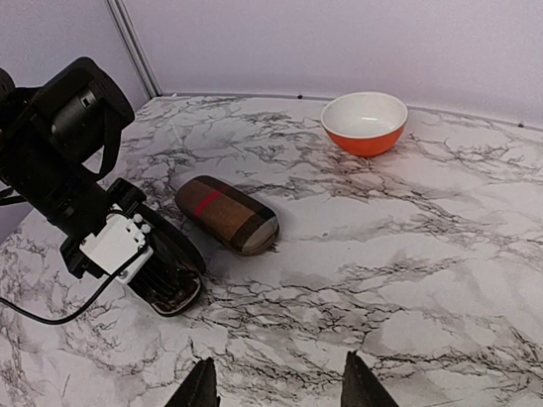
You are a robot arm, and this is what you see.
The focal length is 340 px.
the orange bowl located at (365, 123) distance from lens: 46.8 centimeters
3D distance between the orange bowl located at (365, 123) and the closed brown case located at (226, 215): 24.1 centimeters
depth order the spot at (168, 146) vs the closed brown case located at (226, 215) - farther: The spot at (168, 146)
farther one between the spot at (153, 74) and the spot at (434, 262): The spot at (153, 74)
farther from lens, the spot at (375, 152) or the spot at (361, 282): The spot at (375, 152)
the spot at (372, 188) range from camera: 40.7 centimeters
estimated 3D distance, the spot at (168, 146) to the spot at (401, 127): 41.3 centimeters
